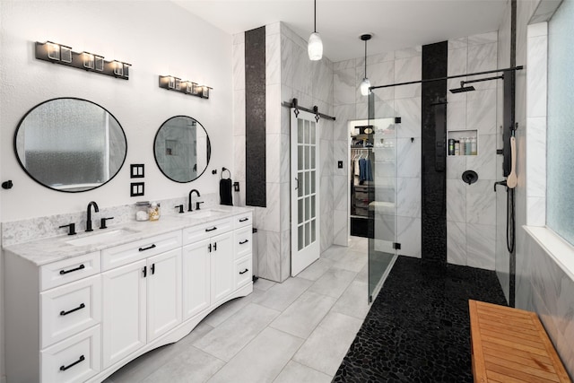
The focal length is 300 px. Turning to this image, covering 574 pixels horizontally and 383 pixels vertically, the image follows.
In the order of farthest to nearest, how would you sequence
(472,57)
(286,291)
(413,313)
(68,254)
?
1. (472,57)
2. (286,291)
3. (413,313)
4. (68,254)

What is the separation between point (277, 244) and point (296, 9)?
263 cm

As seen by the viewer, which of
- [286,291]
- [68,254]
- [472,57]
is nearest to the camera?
[68,254]

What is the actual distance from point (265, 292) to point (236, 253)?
2.06 feet

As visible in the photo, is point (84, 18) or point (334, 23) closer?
point (84, 18)

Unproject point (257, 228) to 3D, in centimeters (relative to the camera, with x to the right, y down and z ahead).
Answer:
(-37, 46, 372)

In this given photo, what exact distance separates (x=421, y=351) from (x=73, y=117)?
3.20m

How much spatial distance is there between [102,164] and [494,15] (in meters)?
4.38

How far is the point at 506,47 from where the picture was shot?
3.22 m

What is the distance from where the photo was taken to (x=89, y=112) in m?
2.33

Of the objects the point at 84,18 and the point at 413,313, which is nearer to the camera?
the point at 84,18

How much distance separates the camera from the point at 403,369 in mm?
2086

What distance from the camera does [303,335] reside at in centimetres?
250

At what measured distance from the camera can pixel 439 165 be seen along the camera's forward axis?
4129 millimetres

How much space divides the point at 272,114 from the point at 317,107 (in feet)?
3.35

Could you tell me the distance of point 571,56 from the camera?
1.54 m

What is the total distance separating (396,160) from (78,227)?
12.9 ft

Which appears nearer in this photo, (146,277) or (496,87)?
(146,277)

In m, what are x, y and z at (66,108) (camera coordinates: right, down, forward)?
(-1.63, -0.61, 2.20)

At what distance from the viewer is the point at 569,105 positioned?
62.8 inches

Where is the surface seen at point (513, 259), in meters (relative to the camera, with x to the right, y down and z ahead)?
(2.11, 0.63, 2.76)

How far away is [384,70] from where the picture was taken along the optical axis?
15.0 feet

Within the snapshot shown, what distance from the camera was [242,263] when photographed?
316 cm
